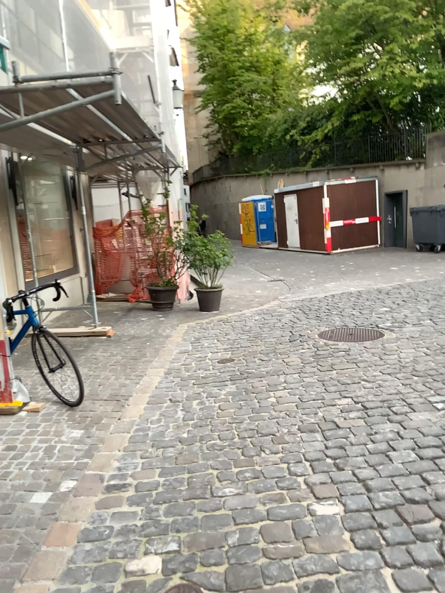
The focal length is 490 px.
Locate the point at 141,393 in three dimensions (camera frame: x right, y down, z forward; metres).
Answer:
(-0.68, 0.82, 4.09)

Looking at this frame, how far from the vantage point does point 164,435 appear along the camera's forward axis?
3.30 meters

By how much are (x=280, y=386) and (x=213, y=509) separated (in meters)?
1.72

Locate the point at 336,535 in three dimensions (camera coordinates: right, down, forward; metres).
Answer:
(0.50, 1.07, 2.19)

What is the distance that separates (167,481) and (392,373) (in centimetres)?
229

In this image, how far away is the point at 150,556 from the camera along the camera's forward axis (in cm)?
215

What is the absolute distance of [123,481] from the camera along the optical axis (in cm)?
276

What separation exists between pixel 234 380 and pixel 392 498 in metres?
2.04

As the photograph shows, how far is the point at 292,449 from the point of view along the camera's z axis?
9.80 ft

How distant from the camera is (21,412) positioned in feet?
12.2

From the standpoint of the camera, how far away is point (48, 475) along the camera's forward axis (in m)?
2.85

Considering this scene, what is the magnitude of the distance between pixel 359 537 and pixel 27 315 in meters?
2.85

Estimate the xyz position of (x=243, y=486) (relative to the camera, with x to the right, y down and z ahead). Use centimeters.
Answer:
(11, 103, 263)

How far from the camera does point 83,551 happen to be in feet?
7.24

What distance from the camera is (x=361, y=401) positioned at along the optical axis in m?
3.63

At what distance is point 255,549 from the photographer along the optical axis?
2145mm
